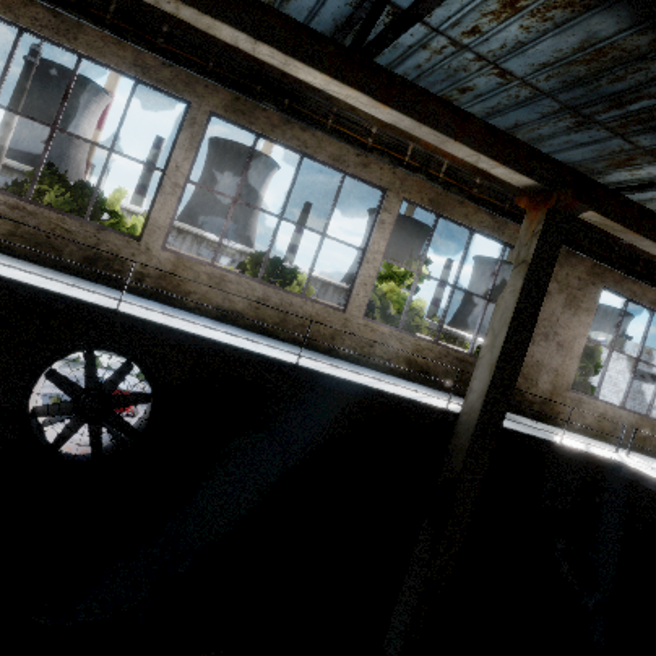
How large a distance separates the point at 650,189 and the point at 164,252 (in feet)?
31.7

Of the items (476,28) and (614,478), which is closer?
(476,28)

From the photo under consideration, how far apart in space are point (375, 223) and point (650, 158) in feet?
17.1

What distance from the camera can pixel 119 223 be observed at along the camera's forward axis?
2415cm

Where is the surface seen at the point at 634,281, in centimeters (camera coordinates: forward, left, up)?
(1281, -747, 119)

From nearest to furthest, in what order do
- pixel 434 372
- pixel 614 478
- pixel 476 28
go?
pixel 476 28, pixel 434 372, pixel 614 478

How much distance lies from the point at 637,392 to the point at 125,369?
52.1 metres

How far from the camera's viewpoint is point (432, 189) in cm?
1060

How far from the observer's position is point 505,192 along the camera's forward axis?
11095 millimetres

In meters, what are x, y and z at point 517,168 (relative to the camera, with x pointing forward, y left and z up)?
(7.62, -2.82, 2.41)

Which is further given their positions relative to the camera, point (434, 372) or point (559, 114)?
point (434, 372)

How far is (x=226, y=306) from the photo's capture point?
9565 mm

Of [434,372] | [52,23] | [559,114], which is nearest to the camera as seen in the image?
[52,23]

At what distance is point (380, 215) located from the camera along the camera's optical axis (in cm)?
1031

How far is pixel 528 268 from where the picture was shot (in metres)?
7.96

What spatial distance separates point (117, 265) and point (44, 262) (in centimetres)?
113

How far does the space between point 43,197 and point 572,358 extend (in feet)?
67.9

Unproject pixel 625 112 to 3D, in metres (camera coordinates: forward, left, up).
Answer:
(8.30, -4.86, 3.54)

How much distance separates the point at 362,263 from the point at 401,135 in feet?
8.88

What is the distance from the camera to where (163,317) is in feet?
24.5

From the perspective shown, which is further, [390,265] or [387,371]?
[390,265]

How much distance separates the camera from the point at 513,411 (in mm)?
12150

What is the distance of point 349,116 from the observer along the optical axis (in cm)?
968
